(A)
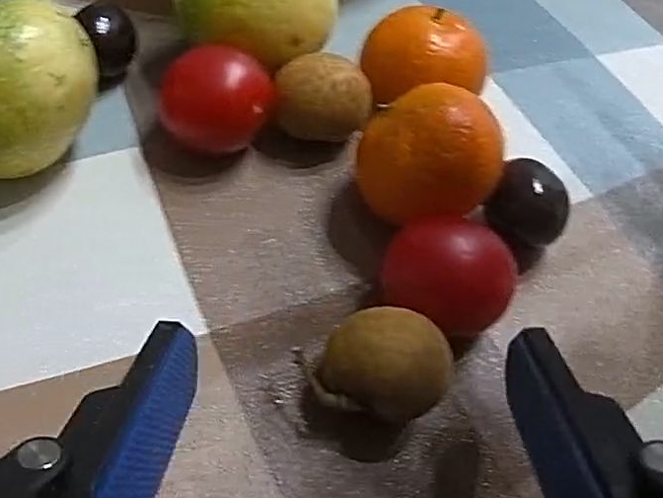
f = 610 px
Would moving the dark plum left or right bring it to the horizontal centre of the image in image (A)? Left
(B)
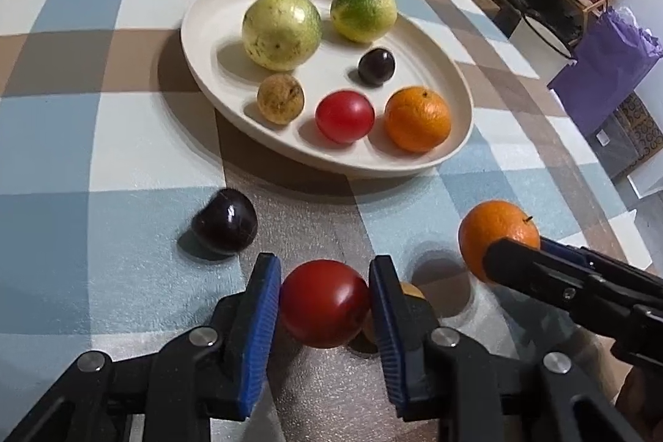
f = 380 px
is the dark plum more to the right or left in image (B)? Left
